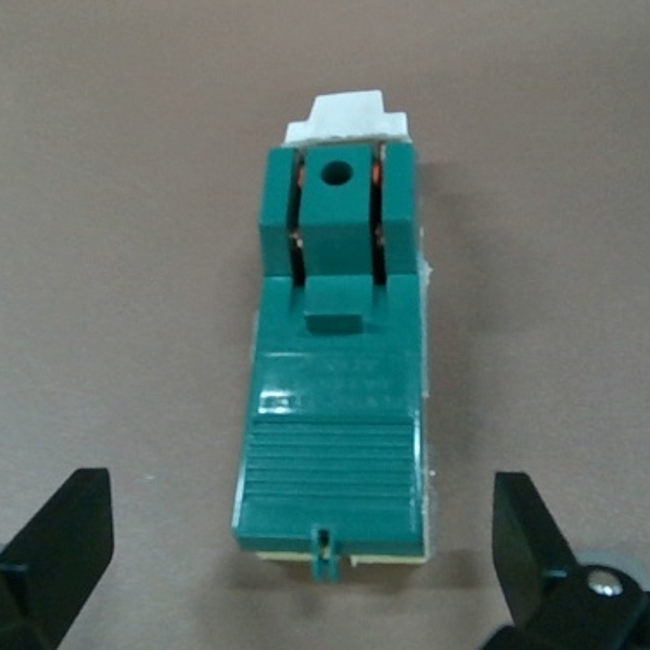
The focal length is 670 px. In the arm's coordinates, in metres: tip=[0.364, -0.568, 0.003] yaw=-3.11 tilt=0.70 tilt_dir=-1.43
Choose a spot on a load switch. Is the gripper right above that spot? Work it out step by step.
Load switch: pixel (339, 356)
Going straight down, the gripper lands at: (302, 511)
Error right in the picture ≈ 0.012 m
Error up in the picture ≈ 0.033 m
Picture right, in the arm's axes = (cos(yaw), sin(yaw)) = (cos(-3.11), sin(-3.11)) = (-1.000, -0.032)
Picture up, in the arm's axes = (-sin(yaw), cos(yaw)) = (0.032, -1.000)
Move = error right × picture right + error up × picture up = 0.012 × (-1.000, -0.032) + 0.033 × (0.032, -1.000) = (-0.011, -0.033) m
New position = tip + move = (0.364, -0.568) + (-0.011, -0.033) = (0.353, -0.601) m
Distance to move = √((-0.011)² + (-0.033)²) = 0.035 m
Lined up (within 0.02 m)? 0.035 ≥ 0.02, so no
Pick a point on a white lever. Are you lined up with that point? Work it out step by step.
White lever: pixel (348, 114)
Going straight down, the gripper lands at: (302, 511)
Error right in the picture ≈ 0.017 m
Error up in the picture ≈ 0.113 m
Picture right, in the arm's axes = (cos(yaw), sin(yaw)) = (cos(-3.11), sin(-3.11)) = (-1.000, -0.032)
Picture up, in the arm's axes = (-sin(yaw), cos(yaw)) = (0.032, -1.000)
Move = error right × picture right + error up × picture up = 0.017 × (-1.000, -0.032) + 0.113 × (0.032, -1.000) = (-0.013, -0.114) m
New position = tip + move = (0.364, -0.568) + (-0.013, -0.114) = (0.351, -0.682) m
Distance to move = √((-0.013)² + (-0.114)²) = 0.115 m
Lined up (within 0.02 m)? 0.115 ≥ 0.02, so no
